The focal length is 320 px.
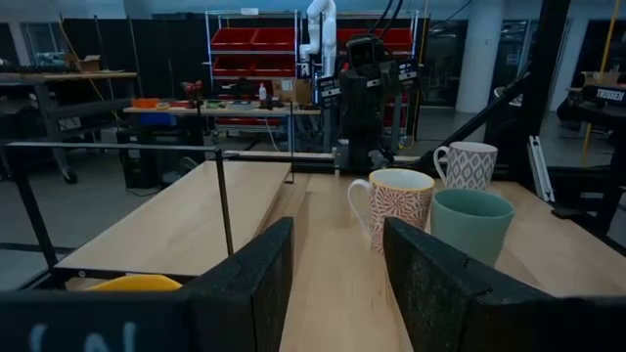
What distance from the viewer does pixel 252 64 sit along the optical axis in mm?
3678

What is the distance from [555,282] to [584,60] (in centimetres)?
498.1

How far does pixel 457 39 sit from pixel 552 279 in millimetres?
4831

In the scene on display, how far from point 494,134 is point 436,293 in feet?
2.671

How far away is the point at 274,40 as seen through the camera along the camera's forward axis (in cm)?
365.3

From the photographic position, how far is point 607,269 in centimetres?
41.9

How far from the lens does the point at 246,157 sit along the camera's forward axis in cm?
85.7

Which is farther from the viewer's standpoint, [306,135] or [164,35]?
[164,35]

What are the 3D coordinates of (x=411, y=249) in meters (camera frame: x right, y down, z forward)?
(0.025, 0.019, 0.084)

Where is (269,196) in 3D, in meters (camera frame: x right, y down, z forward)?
(-0.076, 0.027, 0.522)

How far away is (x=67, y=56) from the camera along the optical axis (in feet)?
11.869

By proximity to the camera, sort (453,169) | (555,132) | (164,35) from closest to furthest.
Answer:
(453,169) < (164,35) < (555,132)

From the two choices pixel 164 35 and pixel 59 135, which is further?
pixel 164 35

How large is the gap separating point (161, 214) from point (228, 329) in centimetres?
46.7

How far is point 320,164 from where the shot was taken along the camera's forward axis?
791 millimetres

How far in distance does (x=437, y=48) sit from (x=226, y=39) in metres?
2.888

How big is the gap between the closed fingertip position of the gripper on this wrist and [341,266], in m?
0.325

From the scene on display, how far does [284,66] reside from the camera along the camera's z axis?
12.061 ft

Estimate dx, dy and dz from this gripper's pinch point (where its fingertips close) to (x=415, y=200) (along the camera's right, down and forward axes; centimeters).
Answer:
(11.3, 0.7, 28.2)

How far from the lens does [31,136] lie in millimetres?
3307

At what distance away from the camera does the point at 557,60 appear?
0.625m

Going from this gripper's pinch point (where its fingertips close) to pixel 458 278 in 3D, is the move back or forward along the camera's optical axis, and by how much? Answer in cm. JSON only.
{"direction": "back", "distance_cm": 4.4}

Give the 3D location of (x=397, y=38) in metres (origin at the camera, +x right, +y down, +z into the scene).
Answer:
(0.860, -1.478, 3.303)

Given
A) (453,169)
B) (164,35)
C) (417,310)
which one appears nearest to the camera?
(417,310)

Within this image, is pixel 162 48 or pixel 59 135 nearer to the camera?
pixel 59 135

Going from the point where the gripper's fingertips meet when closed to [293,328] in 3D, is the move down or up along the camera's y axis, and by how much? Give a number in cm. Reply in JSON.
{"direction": "down", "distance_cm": 13.2}

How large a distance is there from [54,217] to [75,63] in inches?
78.26
